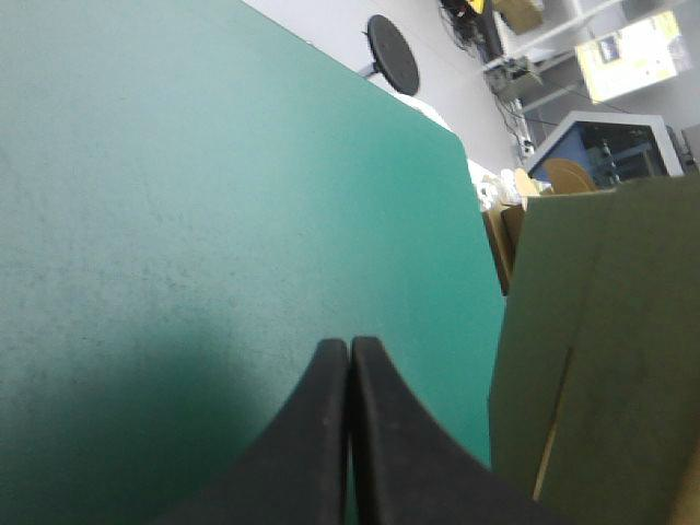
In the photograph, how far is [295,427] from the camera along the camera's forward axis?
81 mm

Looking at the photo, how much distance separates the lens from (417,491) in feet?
0.210

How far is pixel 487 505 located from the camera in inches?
2.38

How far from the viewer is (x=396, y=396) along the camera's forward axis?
9.0cm

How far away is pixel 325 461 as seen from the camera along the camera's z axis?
0.072 metres

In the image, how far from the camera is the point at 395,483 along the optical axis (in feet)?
0.216

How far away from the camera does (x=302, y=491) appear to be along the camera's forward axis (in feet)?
0.210

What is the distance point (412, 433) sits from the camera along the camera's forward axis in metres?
0.079
